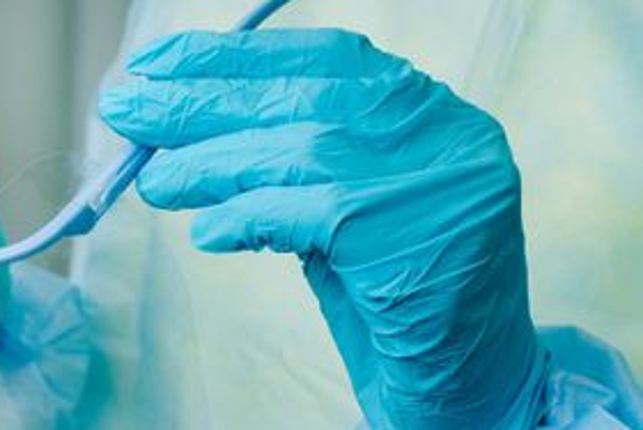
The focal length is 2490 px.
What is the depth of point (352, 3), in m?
0.886
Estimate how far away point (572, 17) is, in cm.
82.0
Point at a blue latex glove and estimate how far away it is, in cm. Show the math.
Pixel: (359, 224)
Opposite edges: (198, 35), (529, 426)
Span in the image = sqrt((529 - 198)^2 + (426 - 35)^2) = 512 px
Real span ≈ 15.2 cm
Distance from the camera = focal length * real span / span in the image = 2490 * 15.2 / 512 = 73.9 cm
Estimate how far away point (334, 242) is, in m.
0.736
